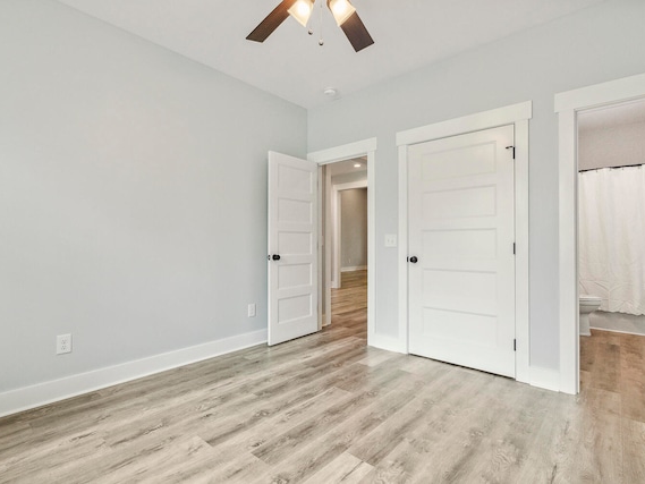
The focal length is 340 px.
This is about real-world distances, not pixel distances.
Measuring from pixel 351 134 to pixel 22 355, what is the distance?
334cm

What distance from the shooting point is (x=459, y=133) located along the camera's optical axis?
2953 mm

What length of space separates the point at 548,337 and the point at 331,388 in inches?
64.3

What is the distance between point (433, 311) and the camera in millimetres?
3117

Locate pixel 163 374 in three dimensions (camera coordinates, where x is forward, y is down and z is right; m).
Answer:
(2.74, 1.09, -1.30)

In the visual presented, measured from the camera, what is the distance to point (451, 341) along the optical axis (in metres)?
3.01

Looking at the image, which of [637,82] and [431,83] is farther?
[431,83]

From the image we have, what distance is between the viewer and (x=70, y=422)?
1992 mm

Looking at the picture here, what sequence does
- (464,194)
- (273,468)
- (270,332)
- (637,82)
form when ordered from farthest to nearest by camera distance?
(270,332) → (464,194) → (637,82) → (273,468)

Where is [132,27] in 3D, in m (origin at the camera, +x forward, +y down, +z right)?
(2.57, -1.64, -1.46)

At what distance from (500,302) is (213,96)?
312 centimetres

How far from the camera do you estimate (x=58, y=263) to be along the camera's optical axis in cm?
228

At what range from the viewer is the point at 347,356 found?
3174 mm

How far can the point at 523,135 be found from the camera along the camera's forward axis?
8.62 ft

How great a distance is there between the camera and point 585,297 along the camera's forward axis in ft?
12.5

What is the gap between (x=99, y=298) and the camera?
247 cm

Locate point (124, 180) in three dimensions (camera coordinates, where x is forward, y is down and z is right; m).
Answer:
(2.60, -0.48, -1.54)

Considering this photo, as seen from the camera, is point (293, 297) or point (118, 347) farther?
point (293, 297)

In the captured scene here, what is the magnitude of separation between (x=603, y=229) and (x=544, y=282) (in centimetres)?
246

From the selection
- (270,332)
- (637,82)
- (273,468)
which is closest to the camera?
(273,468)

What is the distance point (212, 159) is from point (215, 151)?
0.09m

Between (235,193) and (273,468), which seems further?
(235,193)

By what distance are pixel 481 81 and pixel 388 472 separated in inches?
115
